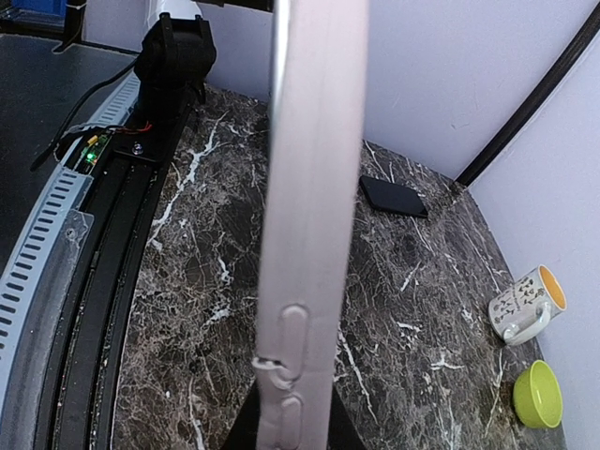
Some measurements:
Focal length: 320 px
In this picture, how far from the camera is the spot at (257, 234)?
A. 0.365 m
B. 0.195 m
A
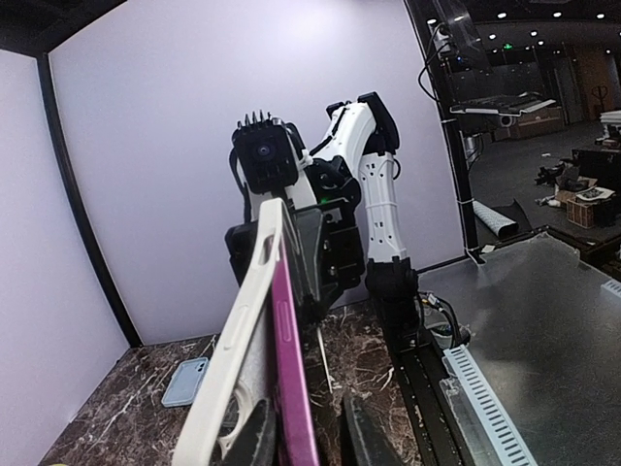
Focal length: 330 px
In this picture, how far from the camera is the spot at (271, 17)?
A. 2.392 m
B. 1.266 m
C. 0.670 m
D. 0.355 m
C
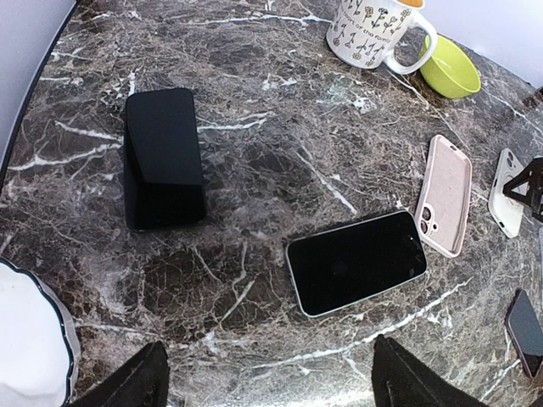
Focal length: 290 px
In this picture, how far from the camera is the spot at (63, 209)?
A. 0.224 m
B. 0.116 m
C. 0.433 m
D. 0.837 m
A
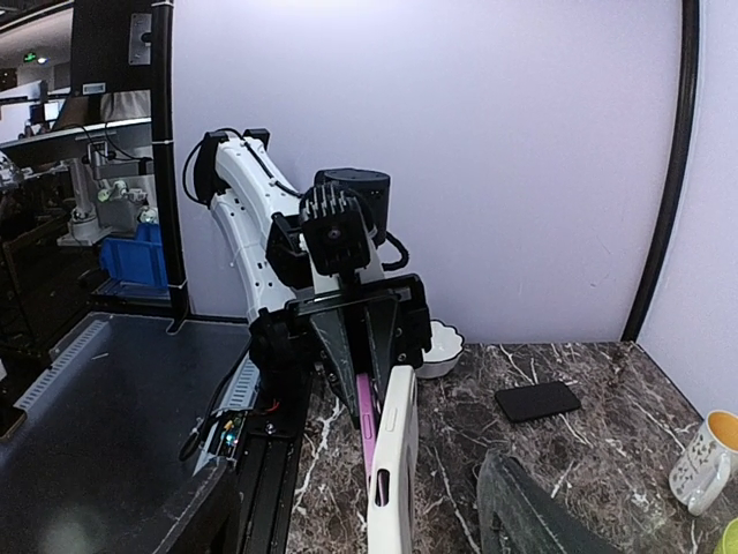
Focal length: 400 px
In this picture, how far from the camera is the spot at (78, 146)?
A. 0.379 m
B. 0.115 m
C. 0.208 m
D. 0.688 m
D
